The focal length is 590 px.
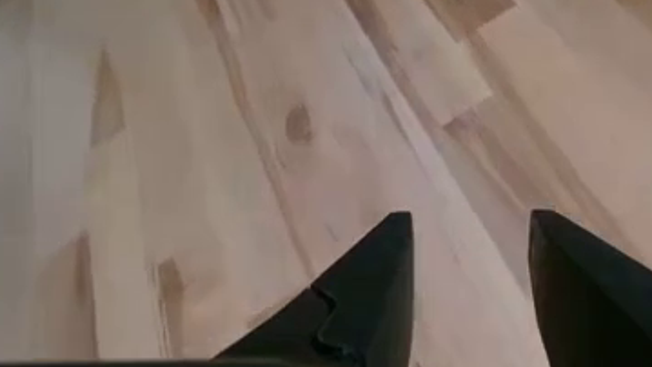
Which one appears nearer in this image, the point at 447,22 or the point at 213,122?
the point at 447,22

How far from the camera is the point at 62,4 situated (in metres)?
0.589

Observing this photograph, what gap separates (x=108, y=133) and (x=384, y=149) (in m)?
0.227

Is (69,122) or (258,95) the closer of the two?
(258,95)

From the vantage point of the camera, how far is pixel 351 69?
377mm

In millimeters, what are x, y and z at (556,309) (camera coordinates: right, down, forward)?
(35, 19, 86)

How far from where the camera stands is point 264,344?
6.5 cm

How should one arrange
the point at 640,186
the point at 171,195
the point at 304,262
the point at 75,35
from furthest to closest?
the point at 75,35
the point at 171,195
the point at 304,262
the point at 640,186

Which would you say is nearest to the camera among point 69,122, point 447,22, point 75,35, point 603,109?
point 603,109

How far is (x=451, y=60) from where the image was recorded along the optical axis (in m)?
0.343

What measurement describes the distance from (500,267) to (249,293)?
5.40 inches

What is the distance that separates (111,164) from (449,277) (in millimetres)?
266

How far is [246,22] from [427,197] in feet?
0.728

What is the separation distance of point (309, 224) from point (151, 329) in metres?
0.105

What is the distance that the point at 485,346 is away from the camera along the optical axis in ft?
0.854

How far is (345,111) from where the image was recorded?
362 millimetres

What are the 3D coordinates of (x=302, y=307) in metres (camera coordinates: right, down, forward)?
(-0.002, 0.015, 0.072)

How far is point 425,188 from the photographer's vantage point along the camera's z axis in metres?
0.311

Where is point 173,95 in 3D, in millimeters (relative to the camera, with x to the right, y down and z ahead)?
(-108, -65, 447)

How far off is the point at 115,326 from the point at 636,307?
1.132 feet

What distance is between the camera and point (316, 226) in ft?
1.091

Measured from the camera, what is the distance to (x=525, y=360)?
24.9cm

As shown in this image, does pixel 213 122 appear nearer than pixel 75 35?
Yes
